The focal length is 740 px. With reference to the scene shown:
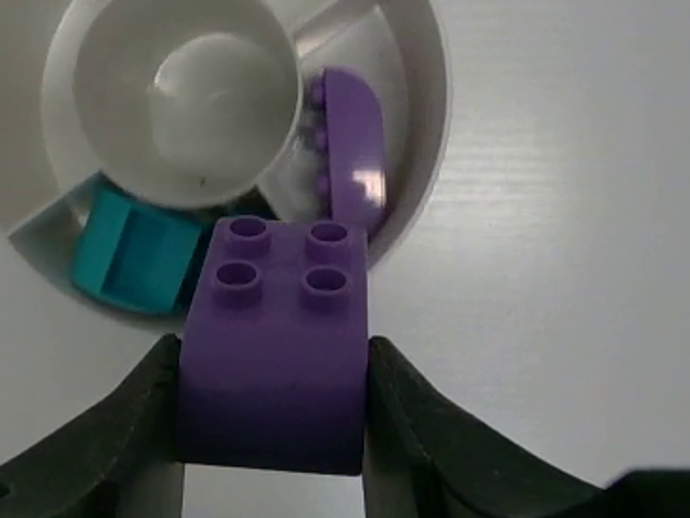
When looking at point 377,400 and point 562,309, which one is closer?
point 377,400

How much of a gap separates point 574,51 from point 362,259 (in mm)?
208

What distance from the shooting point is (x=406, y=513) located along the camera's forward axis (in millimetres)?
88

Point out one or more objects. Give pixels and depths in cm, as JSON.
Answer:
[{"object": "purple lego", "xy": [278, 296], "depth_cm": 13.4}, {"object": "teal lego", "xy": [136, 255], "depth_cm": 23.1}, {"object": "white container dish", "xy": [12, 29], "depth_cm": 23.5}]

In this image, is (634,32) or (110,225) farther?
(634,32)

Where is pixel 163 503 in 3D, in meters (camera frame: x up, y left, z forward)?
(-0.035, 0.026, 0.106)

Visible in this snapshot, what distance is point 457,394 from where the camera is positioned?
32.9 centimetres

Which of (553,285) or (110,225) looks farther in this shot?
(553,285)

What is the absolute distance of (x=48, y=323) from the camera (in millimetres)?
313

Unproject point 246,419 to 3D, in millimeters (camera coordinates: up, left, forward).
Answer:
(-26, 16, 120)

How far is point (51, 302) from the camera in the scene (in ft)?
1.022

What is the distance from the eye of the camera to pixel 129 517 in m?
0.082

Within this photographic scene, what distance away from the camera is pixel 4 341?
31.3 centimetres

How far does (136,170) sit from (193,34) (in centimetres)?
7.5

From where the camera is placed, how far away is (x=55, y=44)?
0.891ft

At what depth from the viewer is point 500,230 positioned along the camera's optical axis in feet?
1.049

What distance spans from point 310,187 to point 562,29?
132mm

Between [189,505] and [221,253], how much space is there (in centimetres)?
22.0
